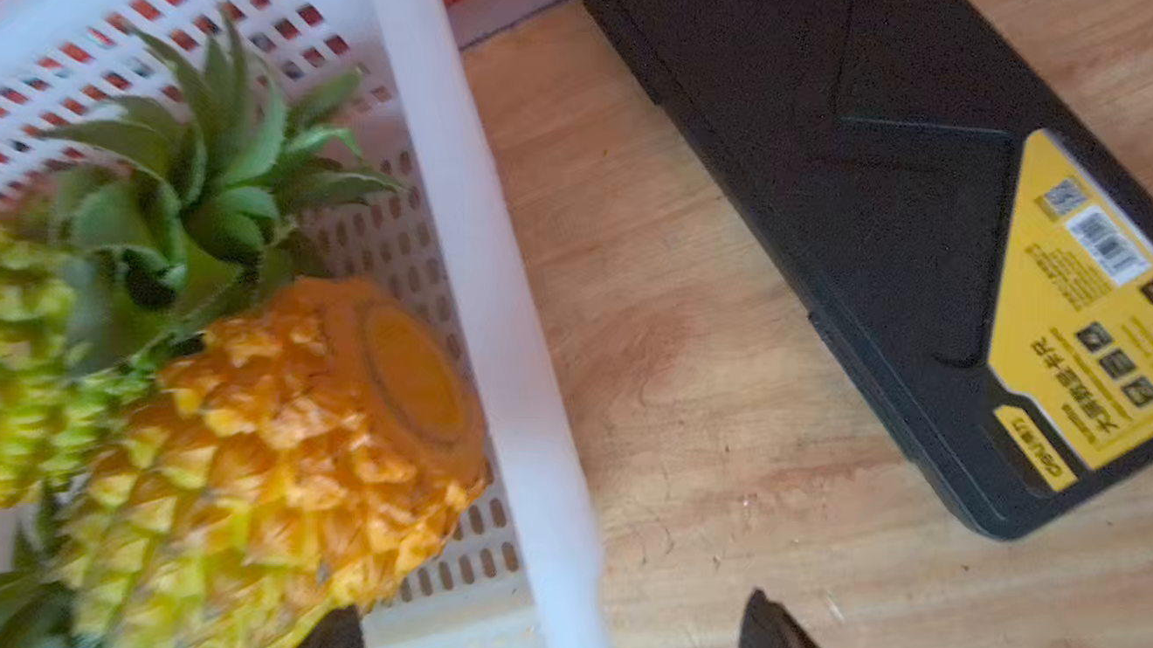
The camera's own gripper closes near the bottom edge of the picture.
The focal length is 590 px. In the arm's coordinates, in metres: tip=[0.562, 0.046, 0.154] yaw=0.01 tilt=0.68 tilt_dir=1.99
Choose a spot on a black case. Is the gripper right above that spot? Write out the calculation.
Black case: at (845, 90)
Going straight down, the gripper lands at: (602, 587)
Gap right in the picture ≈ 0.063 m
Gap up in the picture ≈ 0.129 m
Picture right, in the arm's axes = (cos(yaw), sin(yaw)) = (cos(0.01), sin(0.01)) = (1.000, 0.010)
Picture up, in the arm's axes = (-sin(yaw), cos(yaw)) = (-0.010, 1.000)
Move = gap right × picture right + gap up × picture up = 0.063 × (1.000, 0.010) + 0.129 × (-0.010, 1.000) = (0.062, 0.130) m
Target = tip + move = (0.562, 0.046) + (0.062, 0.130) = (0.624, 0.176) m
Distance to move = √(0.062² + 0.130²) = 0.144 m
Lined up (within 0.02 m)? 0.144 ≥ 0.02, so no
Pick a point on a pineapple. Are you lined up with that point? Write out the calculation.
Pineapple: at (280, 483)
Going straight down, the gripper lands at: (602, 587)
Gap right in the picture ≈ -0.087 m
Gap up in the picture ≈ 0.015 m
Picture right, in the arm's axes = (cos(yaw), sin(yaw)) = (cos(0.01), sin(0.01)) = (1.000, 0.010)
Picture up, in the arm's axes = (-sin(yaw), cos(yaw)) = (-0.010, 1.000)
Move = gap right × picture right + gap up × picture up = -0.087 × (1.000, 0.010) + 0.015 × (-0.010, 1.000) = (-0.087, 0.014) m
Target = tip + move = (0.562, 0.046) + (-0.087, 0.014) = (0.475, 0.060) m
Distance to move = √((-0.087)² + 0.014²) = 0.088 m
Lined up (within 0.02 m)? 0.088 ≥ 0.02, so no
